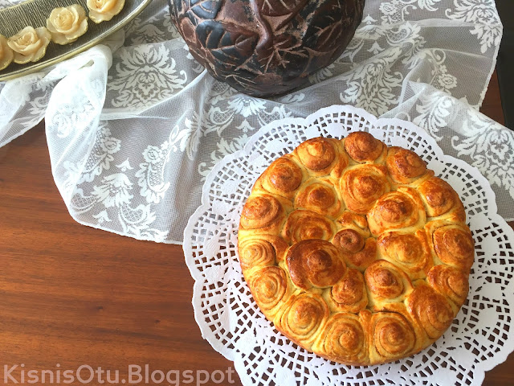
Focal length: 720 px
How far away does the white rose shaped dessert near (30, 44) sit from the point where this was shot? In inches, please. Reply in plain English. The z-distance from the camera to the white rose shaped dessert near (30, 44) is 33.5 inches.
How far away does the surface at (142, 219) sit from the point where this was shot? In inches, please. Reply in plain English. The z-distance from the camera to the surface at (142, 219) is 31.6 inches.
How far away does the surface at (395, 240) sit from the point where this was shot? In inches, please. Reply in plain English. The z-distance from the camera to the surface at (395, 240) is 27.8 inches.
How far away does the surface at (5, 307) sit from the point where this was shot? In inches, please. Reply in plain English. The z-distance from the camera to the surface at (5, 307) is 30.1 inches.
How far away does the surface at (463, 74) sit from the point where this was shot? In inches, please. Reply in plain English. The z-distance from the camera to the surface at (463, 74) is 34.5 inches.
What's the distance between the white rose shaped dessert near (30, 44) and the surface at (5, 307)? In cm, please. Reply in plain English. Straight-line distance, the white rose shaped dessert near (30, 44) to the surface at (5, 307): 30.7 centimeters.
